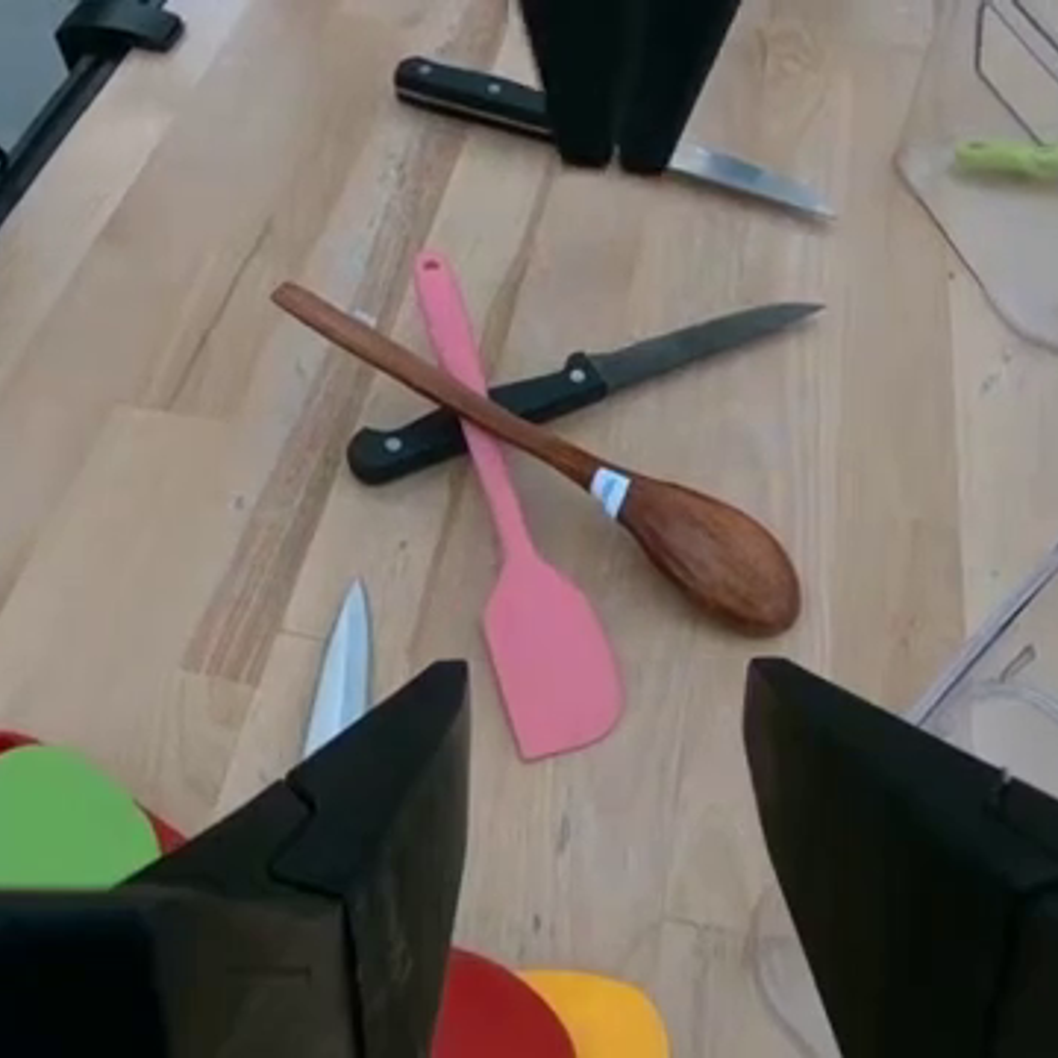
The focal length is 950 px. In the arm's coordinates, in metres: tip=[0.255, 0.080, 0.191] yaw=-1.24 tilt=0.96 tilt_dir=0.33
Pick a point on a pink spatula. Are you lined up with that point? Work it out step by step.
Pink spatula: at (551, 650)
Going straight down, the gripper lands at: (546, 983)
Gap right in the image ≈ 0.003 m
Gap up in the image ≈ 0.102 m
Image right, in the arm's axes = (cos(yaw), sin(yaw)) = (cos(-1.24), sin(-1.24)) = (0.325, -0.946)
Image up, in the arm's axes = (-sin(yaw), cos(yaw)) = (0.946, 0.325)
Move = gap right * image right + gap up * image up = 0.003 * (0.325, -0.946) + 0.102 * (0.946, 0.325) = (0.097, 0.030) m
Goal = tip + move = (0.255, 0.080) + (0.097, 0.030) = (0.352, 0.110) m
Length of the move = sqrt(0.097^2 + 0.030^2) = 0.102 m
Lined up (within 0.02 m)? 0.102 >= 0.02, so no
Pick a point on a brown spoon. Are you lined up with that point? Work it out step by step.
Brown spoon: at (715, 553)
Going straight down, the gripper lands at: (546, 983)
Gap right in the image ≈ 0.060 m
Gap up in the image ≈ 0.132 m
Image right, in the arm's axes = (cos(yaw), sin(yaw)) = (cos(-1.24), sin(-1.24)) = (0.325, -0.946)
Image up, in the arm's axes = (-sin(yaw), cos(yaw)) = (0.946, 0.325)
Move = gap right * image right + gap up * image up = 0.060 * (0.325, -0.946) + 0.132 * (0.946, 0.325) = (0.144, -0.014) m
Goal = tip + move = (0.255, 0.080) + (0.144, -0.014) = (0.399, 0.066) m
Length of the move = sqrt(0.144^2 + (-0.014)^2) = 0.145 m
Lined up (within 0.02 m)? 0.145 >= 0.02, so no
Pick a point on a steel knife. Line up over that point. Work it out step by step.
Steel knife: at (386, 454)
Going straight down, the gripper lands at: (546, 983)
Gap right in the image ≈ -0.056 m
Gap up in the image ≈ 0.176 m
Image right, in the arm's axes = (cos(yaw), sin(yaw)) = (cos(-1.24), sin(-1.24)) = (0.325, -0.946)
Image up, in the arm's axes = (-sin(yaw), cos(yaw)) = (0.946, 0.325)
Move = gap right * image right + gap up * image up = -0.056 * (0.325, -0.946) + 0.176 * (0.946, 0.325) = (0.148, 0.110) m
Goal = tip + move = (0.255, 0.080) + (0.148, 0.110) = (0.403, 0.190) m
Length of the move = sqrt(0.148^2 + 0.110^2) = 0.184 m
Lined up before moving (within 0.02 m)? 0.184 >= 0.02, so no
